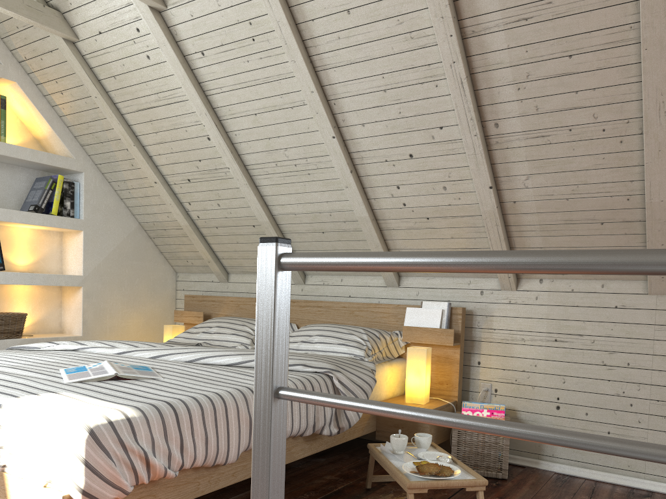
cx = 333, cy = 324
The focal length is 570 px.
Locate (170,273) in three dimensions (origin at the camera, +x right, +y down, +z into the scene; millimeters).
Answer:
(-1089, -335, 3838)

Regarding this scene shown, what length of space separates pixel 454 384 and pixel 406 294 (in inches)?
21.1

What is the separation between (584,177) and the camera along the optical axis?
2.10 meters

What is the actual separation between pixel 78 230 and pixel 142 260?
1.46ft

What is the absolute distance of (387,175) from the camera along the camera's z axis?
248 centimetres

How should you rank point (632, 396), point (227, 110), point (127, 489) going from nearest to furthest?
1. point (127, 489)
2. point (632, 396)
3. point (227, 110)

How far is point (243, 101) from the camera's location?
2.51 meters

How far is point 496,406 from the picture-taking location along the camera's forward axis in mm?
2572

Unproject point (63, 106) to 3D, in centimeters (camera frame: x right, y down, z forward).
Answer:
(-143, -116, 304)

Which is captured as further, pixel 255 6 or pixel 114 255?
pixel 114 255

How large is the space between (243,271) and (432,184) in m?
1.49

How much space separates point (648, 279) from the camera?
2271 mm

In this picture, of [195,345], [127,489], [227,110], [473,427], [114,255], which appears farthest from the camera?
[114,255]

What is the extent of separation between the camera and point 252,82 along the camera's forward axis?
2.41 m

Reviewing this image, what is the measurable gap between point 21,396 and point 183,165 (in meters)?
1.80

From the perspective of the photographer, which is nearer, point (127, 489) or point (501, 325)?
point (127, 489)

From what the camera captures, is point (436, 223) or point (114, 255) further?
point (114, 255)

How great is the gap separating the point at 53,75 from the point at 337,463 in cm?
239

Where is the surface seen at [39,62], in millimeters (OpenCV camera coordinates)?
(-1467, -1308, 2863)

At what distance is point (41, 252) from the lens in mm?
3300

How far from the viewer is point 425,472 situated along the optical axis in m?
1.81

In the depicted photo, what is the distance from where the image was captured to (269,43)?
223 cm

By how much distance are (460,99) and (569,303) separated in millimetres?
1026
